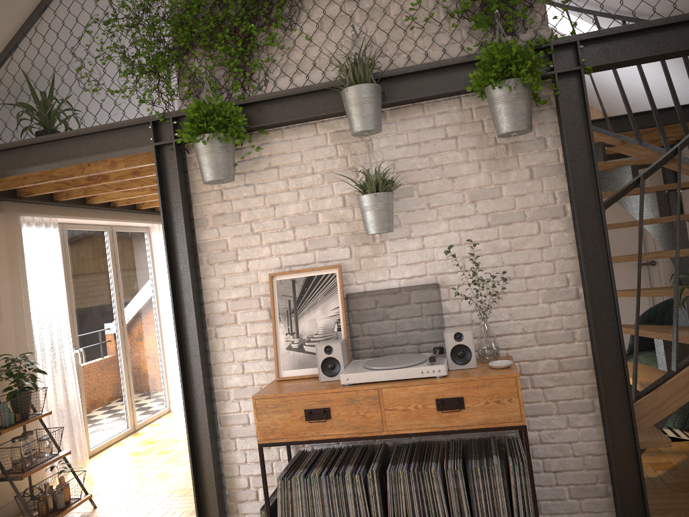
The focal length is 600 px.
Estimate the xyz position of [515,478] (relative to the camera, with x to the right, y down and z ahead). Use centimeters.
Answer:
(76, 109, 266)

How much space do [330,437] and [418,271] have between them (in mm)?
972

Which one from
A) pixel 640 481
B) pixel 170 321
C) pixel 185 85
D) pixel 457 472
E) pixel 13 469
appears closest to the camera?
pixel 457 472

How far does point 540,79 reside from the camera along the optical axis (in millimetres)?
2870

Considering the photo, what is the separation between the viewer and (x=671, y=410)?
3.05 m

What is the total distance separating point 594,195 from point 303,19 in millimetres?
1835

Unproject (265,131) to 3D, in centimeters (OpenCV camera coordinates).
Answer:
(-44, -57, 333)

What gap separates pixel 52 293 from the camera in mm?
5033

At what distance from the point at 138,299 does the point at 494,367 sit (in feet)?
16.8

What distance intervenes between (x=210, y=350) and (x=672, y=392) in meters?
2.48

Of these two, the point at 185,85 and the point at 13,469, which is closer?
the point at 185,85

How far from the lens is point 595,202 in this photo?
9.82 feet

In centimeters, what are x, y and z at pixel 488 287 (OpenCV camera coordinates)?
(75, 29, 313)

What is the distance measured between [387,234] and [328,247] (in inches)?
13.1

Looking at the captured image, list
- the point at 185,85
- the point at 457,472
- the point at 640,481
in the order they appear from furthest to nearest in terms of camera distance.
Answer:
the point at 185,85 → the point at 640,481 → the point at 457,472

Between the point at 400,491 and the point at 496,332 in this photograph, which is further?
the point at 496,332

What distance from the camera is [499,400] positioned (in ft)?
8.75

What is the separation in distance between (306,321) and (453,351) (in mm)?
811

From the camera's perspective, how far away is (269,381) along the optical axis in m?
3.36

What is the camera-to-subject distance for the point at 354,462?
9.64 ft

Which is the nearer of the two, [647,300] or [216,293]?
[216,293]

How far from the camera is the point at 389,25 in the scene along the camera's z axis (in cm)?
325

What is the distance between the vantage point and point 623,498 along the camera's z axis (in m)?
2.95
